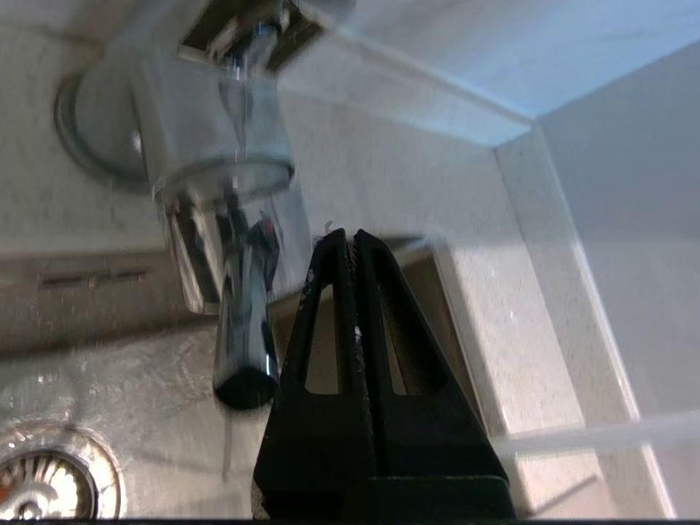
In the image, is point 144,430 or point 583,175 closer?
point 144,430

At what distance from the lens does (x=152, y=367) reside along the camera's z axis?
1.286 feet

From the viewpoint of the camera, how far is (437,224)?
443 millimetres

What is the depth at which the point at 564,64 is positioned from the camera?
0.432 m

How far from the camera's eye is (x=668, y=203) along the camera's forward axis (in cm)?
43.8

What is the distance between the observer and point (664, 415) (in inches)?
17.88

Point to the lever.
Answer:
(243, 329)

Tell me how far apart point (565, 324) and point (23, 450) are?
0.480m

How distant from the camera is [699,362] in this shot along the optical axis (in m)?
0.437

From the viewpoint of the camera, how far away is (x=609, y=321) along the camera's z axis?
1.548 ft

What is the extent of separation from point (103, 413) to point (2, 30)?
10.79 inches

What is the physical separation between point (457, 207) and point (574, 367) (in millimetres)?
195

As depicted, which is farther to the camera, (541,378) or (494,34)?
(541,378)

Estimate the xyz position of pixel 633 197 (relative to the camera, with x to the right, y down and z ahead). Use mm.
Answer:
(256, -58, 452)

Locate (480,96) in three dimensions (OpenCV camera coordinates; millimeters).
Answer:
(122, -157, 461)

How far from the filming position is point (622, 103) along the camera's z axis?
0.451 meters

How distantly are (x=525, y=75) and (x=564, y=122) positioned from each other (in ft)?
0.238
